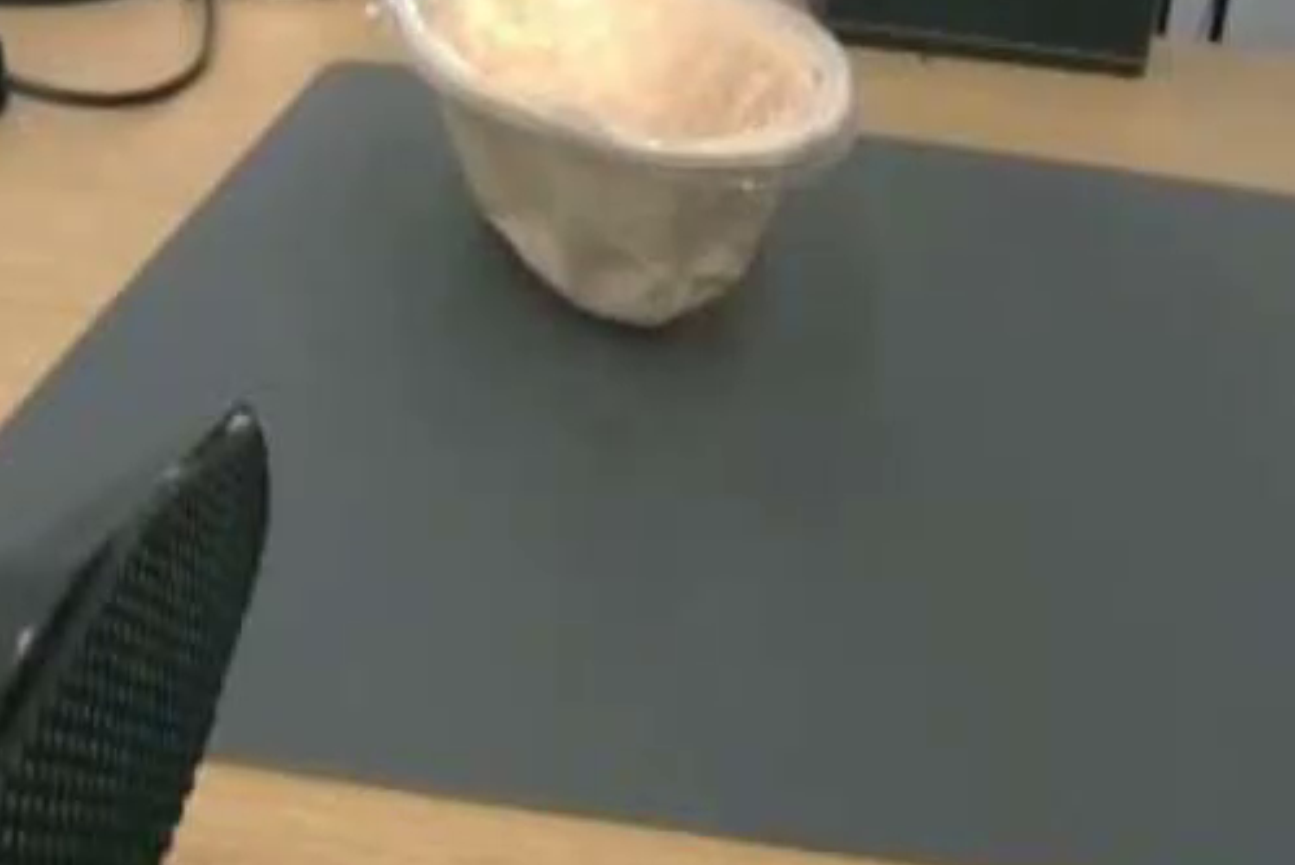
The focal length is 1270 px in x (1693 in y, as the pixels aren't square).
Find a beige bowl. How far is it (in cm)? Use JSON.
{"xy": [647, 162], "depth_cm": 34.8}
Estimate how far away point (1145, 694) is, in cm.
29.4
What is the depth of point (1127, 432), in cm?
39.9
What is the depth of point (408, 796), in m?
0.24
